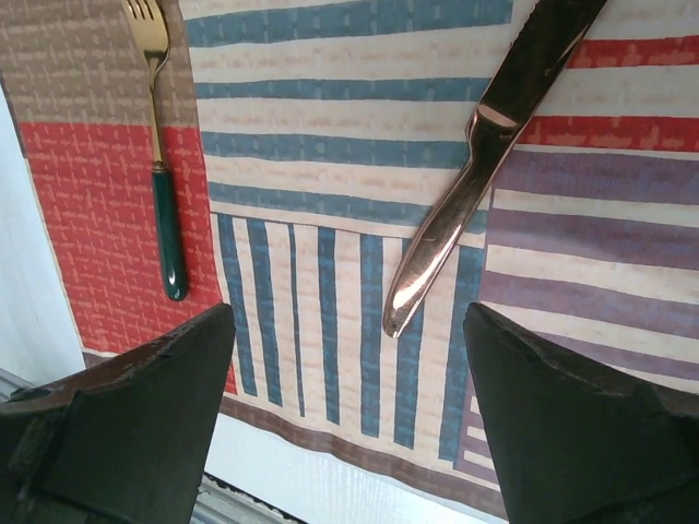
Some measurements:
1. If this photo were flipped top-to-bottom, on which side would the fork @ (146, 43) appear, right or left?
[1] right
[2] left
2
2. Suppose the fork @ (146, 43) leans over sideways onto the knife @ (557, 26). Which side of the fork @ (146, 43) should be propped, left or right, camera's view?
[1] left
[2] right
2
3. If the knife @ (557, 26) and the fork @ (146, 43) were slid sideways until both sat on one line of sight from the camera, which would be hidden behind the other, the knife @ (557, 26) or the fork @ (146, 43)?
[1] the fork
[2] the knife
1
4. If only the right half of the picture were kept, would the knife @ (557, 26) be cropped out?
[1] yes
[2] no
2
